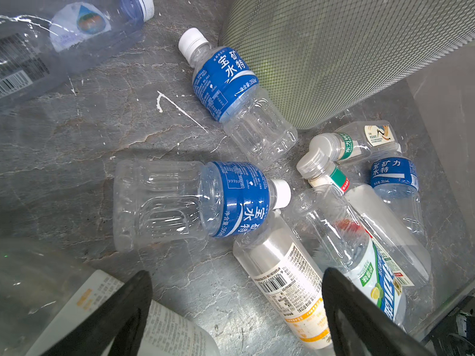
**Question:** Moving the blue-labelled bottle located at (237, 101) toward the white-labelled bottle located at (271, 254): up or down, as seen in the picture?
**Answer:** down

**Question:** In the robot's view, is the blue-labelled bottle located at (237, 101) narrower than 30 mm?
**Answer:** no

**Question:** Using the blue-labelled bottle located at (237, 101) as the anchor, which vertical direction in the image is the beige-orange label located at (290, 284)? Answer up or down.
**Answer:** down

